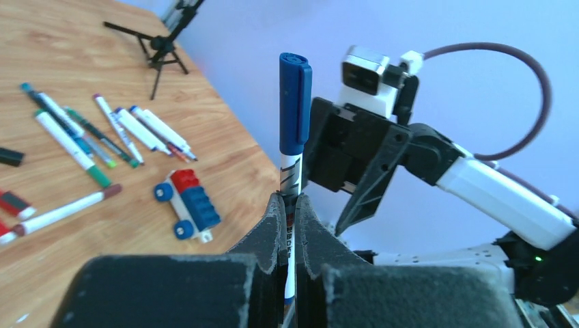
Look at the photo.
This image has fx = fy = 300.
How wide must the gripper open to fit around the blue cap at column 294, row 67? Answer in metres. Side to side, the width of the blue cap at column 294, row 67 is about 0.012 m.
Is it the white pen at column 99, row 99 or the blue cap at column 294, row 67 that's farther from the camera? Ranking the white pen at column 99, row 99 and the blue cap at column 294, row 67 by depth, the farther comes out as the white pen.
